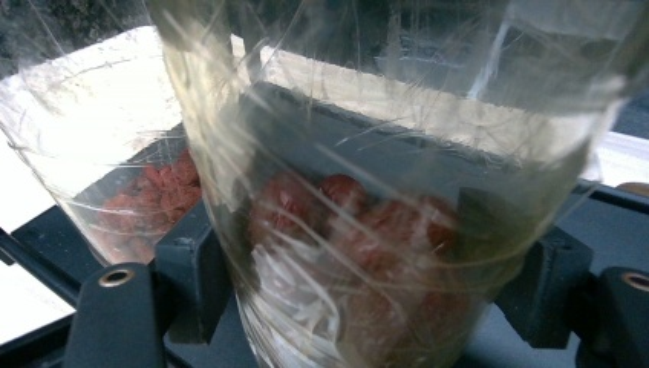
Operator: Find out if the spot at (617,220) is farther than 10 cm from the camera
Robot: yes
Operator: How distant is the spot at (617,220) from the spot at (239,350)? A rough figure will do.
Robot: 21 cm
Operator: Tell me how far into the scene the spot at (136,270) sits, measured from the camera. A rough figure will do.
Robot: 6 cm
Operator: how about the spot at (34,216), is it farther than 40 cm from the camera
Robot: no
